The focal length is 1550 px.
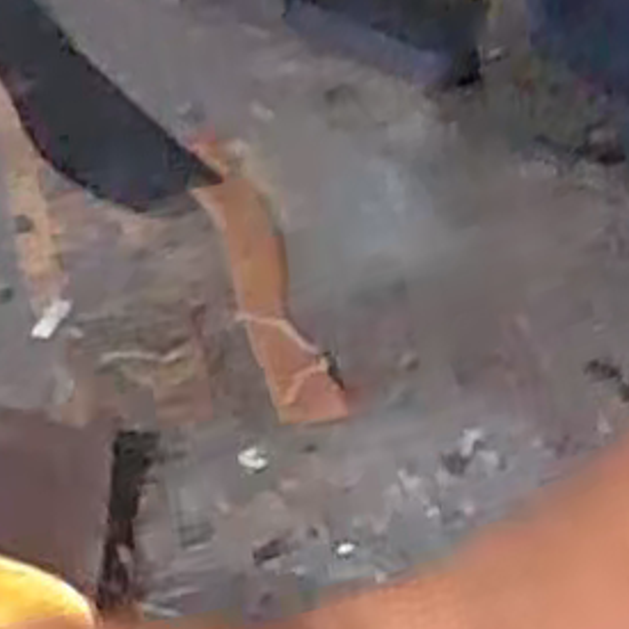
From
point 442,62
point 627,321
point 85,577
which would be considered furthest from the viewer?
point 442,62

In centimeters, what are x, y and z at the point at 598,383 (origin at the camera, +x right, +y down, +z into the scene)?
(14.9, 3.7, 83.9)

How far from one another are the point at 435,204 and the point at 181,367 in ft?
0.650

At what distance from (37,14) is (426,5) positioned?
25.4 cm

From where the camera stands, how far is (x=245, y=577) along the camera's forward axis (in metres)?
0.743

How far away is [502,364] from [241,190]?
0.636ft

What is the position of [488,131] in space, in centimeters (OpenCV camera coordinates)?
(10.5, -11.1, 96.6)

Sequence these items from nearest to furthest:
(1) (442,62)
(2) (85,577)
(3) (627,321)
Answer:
1. (2) (85,577)
2. (3) (627,321)
3. (1) (442,62)

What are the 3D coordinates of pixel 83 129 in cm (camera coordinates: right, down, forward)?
(-14.2, -11.4, 95.1)

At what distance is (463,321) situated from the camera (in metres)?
0.879

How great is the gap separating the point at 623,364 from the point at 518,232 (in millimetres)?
103

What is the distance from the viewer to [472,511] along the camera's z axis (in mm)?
783

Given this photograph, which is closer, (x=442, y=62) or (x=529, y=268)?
(x=529, y=268)

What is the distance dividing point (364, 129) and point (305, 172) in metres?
0.051

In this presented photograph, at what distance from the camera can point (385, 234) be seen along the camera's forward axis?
0.918m

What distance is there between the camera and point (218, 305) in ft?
2.832

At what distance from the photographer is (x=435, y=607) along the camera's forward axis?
0.375 m

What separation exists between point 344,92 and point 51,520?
37.8 cm

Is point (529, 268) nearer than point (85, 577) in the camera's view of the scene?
No

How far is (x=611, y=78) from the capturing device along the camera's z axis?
3.120ft

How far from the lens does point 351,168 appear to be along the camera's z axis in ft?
3.113

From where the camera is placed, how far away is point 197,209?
0.920 metres
